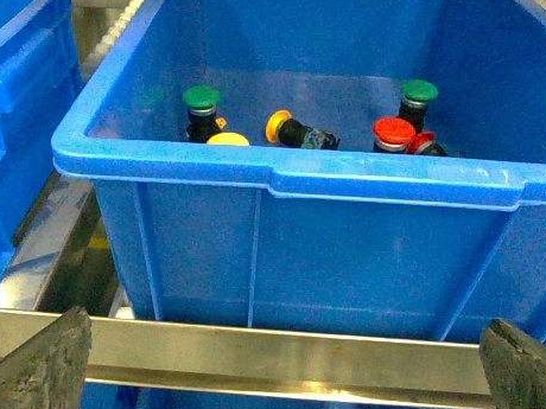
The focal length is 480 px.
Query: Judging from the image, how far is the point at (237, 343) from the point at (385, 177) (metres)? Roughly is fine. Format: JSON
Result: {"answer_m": 0.16}
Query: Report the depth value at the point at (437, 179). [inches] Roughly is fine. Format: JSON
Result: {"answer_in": 9}
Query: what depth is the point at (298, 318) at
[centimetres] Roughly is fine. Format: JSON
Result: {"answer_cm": 33}
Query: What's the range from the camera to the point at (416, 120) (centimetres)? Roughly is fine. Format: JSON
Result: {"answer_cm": 54}
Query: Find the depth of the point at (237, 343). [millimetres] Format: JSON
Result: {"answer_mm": 315}
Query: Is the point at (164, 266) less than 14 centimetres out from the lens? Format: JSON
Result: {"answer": false}
